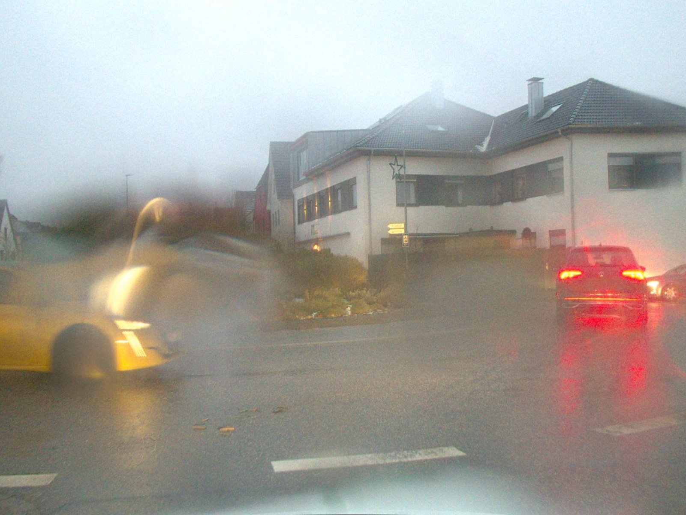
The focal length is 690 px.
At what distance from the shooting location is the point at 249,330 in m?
13.2

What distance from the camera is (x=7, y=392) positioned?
8.05 m

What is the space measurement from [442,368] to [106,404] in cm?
416

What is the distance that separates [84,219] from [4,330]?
796 centimetres

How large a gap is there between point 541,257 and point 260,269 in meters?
18.0

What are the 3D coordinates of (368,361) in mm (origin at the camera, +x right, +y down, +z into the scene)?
(365, 1400, 9827)

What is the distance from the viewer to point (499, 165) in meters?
39.5

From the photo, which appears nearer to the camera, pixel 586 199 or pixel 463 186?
pixel 586 199

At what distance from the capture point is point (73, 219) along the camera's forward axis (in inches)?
610

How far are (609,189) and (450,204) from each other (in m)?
9.31

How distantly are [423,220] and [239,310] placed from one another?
2649 cm

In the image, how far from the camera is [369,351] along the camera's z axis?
10764mm

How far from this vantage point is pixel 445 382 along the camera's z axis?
26.7ft

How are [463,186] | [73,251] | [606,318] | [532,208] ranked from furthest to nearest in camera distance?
[463,186] → [532,208] → [73,251] → [606,318]

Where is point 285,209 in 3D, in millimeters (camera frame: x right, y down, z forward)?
(-4737, -3768, 57005)

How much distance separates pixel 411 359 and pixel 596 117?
27060 millimetres

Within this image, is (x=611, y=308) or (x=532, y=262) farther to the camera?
(x=532, y=262)

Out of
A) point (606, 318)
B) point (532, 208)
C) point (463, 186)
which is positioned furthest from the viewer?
point (463, 186)

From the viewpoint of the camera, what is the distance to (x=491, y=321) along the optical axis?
15014 millimetres

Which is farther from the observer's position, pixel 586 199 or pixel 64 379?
pixel 586 199

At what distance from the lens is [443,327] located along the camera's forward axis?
13.6 m

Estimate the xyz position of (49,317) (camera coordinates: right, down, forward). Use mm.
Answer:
(-3444, 672, 8168)

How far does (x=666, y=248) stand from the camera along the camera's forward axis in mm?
33545
